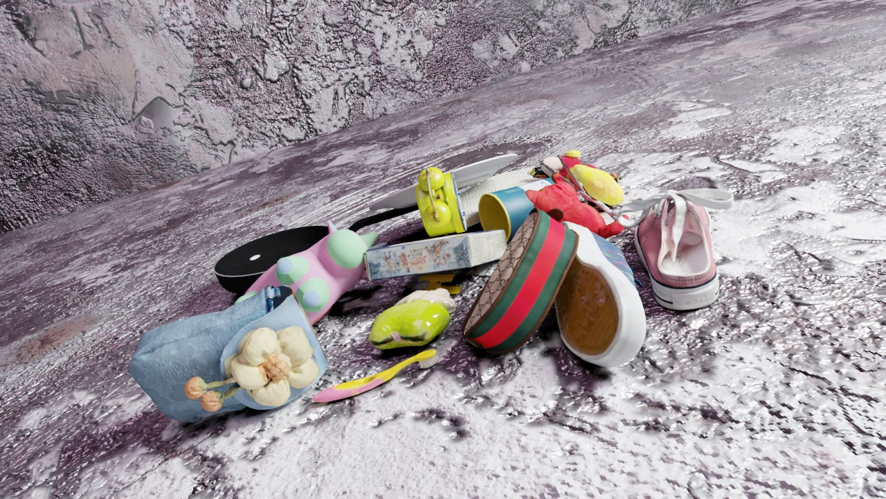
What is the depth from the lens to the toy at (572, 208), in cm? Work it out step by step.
Opposite edges: (526, 192), (624, 229)
Real size across the view ≈ 13.5 cm
Size in the image = √((624 − 526)² + (229 − 192)²) = 105 px
Focal length ≈ 640 px
Distance = focal length × real size ÷ size in the image = 640 × 13.5 ÷ 105 = 82.3 cm
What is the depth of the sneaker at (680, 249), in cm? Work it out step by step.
Opposite edges: (673, 189), (673, 309)
Real size across the view ≈ 13.2 cm
Size in the image = 309 − 189 = 120 px
Distance = focal length × real size ÷ size in the image = 640 × 13.2 ÷ 120 = 70.4 cm
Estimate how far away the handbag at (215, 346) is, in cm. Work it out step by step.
Opposite edges: (144, 390), (313, 330)
Real size across the view ≈ 18.8 cm
Size in the image = √((313 − 144)² + (390 − 330)²) = 179 px
Distance = focal length × real size ÷ size in the image = 640 × 18.8 ÷ 179 = 67.2 cm
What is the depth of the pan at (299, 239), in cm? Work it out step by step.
Opposite edges: (234, 294), (414, 205)
Real size across the view ≈ 33.2 cm
Size in the image = √((414 − 234)² + (294 − 205)²) = 201 px
Distance = focal length × real size ÷ size in the image = 640 × 33.2 ÷ 201 = 105.7 cm
